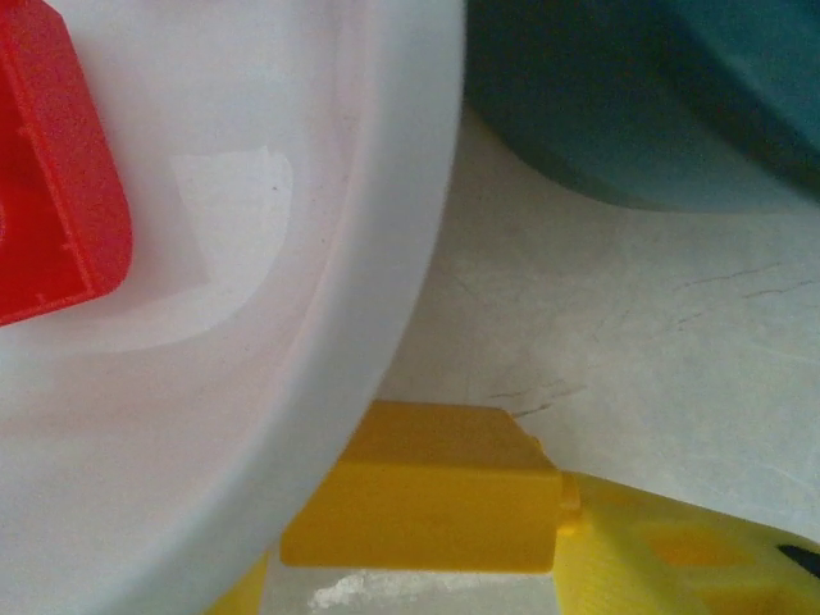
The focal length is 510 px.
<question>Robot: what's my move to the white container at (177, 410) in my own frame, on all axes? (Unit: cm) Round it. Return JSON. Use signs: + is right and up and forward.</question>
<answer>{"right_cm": -4, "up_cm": 1, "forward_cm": 1}</answer>
